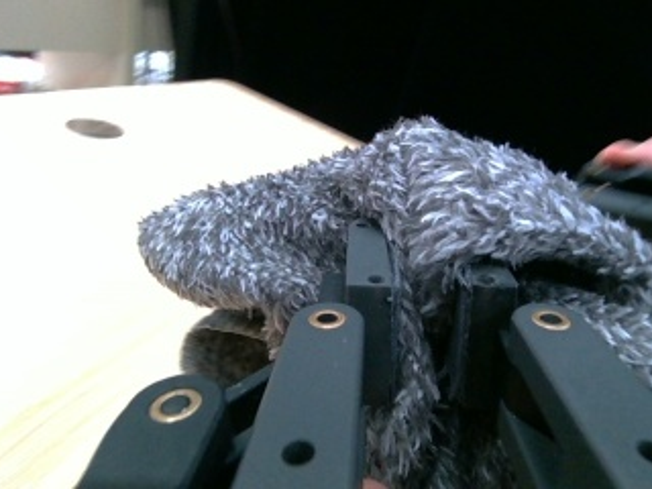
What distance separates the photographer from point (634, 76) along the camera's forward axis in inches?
35.94

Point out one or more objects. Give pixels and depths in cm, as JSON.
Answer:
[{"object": "cloth", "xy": [445, 192], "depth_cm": 9.0}]

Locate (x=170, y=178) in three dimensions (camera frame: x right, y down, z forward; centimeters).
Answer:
(-12.7, -5.4, 37.6)

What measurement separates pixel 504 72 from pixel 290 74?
2.051 feet

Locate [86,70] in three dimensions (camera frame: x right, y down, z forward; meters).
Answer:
(-0.926, -0.680, 1.806)

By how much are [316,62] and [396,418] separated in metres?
1.335

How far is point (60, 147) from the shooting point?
1.225 ft

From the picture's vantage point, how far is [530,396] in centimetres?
6.5

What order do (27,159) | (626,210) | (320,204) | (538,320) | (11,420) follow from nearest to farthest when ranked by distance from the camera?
(538,320) → (320,204) → (626,210) → (11,420) → (27,159)

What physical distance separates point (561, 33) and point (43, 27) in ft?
5.212

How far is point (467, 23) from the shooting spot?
105.9 centimetres

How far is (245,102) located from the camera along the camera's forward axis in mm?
575

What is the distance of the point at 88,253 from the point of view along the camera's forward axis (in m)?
0.278

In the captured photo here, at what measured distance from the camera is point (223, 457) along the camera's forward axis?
59 millimetres

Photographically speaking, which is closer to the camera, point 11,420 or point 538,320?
point 538,320

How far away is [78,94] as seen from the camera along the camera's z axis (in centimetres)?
46.9

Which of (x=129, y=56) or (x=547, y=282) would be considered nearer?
(x=547, y=282)

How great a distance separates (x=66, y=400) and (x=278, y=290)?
0.151 metres
